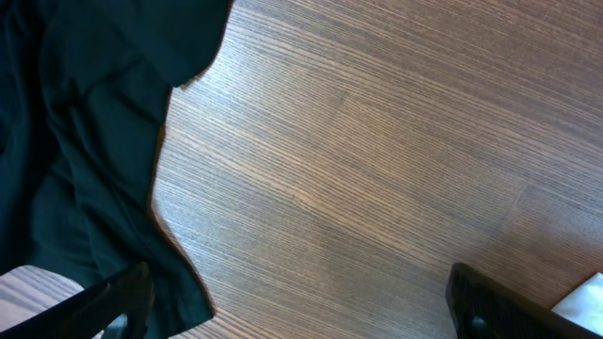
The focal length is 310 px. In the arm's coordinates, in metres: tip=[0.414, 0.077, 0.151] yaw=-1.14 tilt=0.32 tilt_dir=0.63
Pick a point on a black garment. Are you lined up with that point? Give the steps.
Black garment: at (97, 55)
Going straight down, the gripper lands at: (313, 182)
Offset right in the image ≈ -0.171 m
Offset up in the image ≈ 0.100 m
Image right, in the arm's axes = (cos(yaw), sin(yaw)) = (cos(-1.14), sin(-1.14)) = (0.418, -0.909)
Image up, in the arm's axes = (-sin(yaw), cos(yaw)) = (0.909, 0.418)
Move = offset right · image right + offset up · image up = -0.171 · (0.418, -0.909) + 0.100 · (0.909, 0.418) = (0.019, 0.197) m
Goal = tip + move = (0.414, 0.077) + (0.019, 0.197) = (0.433, 0.274) m
Distance to move = √(0.019² + 0.197²) = 0.198 m
Lined up (within 0.02 m)? 0.198 ≥ 0.02, so no
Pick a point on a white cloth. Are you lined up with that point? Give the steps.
White cloth: at (578, 307)
Going straight down, the gripper lands at: (313, 182)
Offset right in the image ≈ 0.227 m
Offset up in the image ≈ -0.103 m
Image right, in the arm's axes = (cos(yaw), sin(yaw)) = (cos(-1.14), sin(-1.14)) = (0.418, -0.909)
Image up, in the arm's axes = (-sin(yaw), cos(yaw)) = (0.909, 0.418)
Move = offset right · image right + offset up · image up = 0.227 · (0.418, -0.909) + (-0.103) · (0.909, 0.418) = (0.001, -0.249) m
Goal = tip + move = (0.414, 0.077) + (0.001, -0.249) = (0.415, -0.172) m
Distance to move = √(0.001² + (-0.249)²) = 0.249 m
Lined up (within 0.02 m)? 0.249 ≥ 0.02, so no
